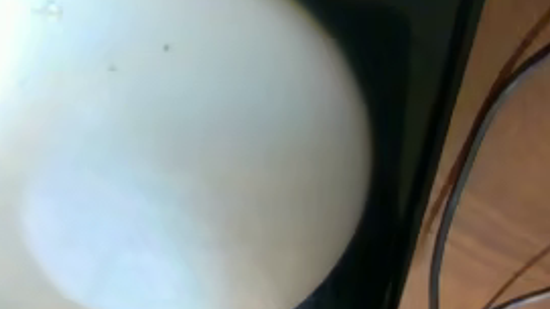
Tell me if pixel [425, 59] is nearer to the camera than 3.7 centimetres.
Answer: no
Give me the direct distance from pixel [29, 269] to pixel [187, 186]. Answer in cm.
Answer: 2.2 centimetres
From this vantage point, how far off is pixel [29, 269]? Answer in cm.
Answer: 7.6 centimetres
Please report the distance between the lens and pixel [187, 186]. Answer in cm.
Answer: 7.5 centimetres
depth of pixel [421, 167]
Answer in cm.
Answer: 8.1 centimetres
